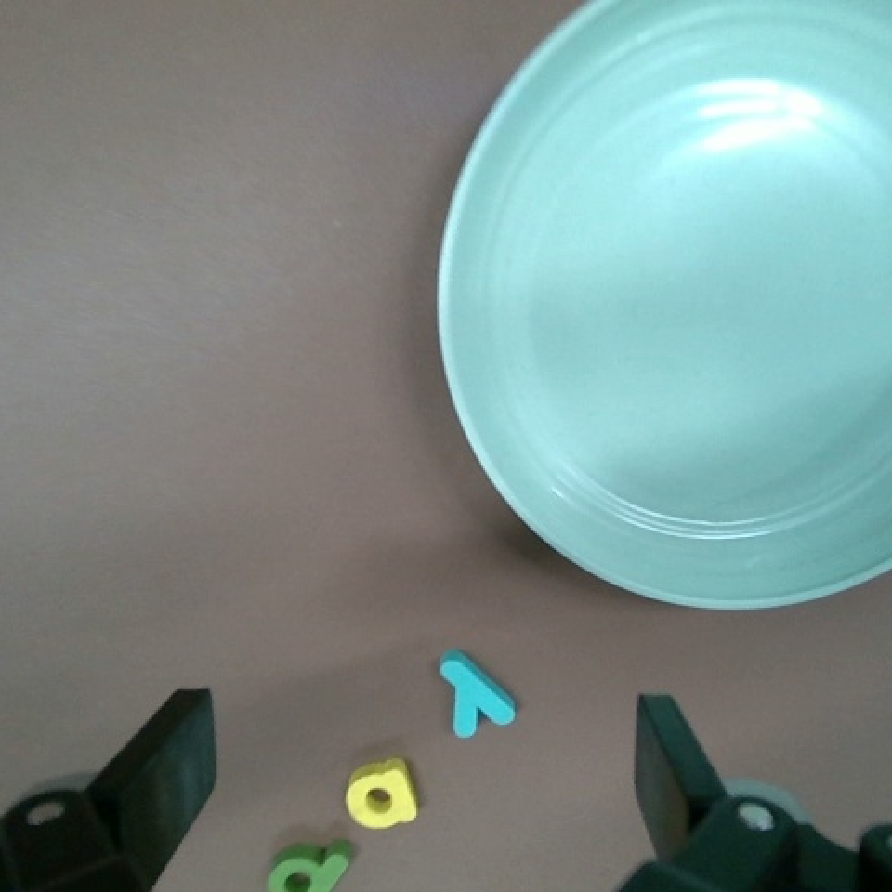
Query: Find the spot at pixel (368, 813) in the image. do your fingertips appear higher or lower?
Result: higher
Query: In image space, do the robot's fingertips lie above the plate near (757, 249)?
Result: no
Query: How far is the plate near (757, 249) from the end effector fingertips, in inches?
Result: 6.9
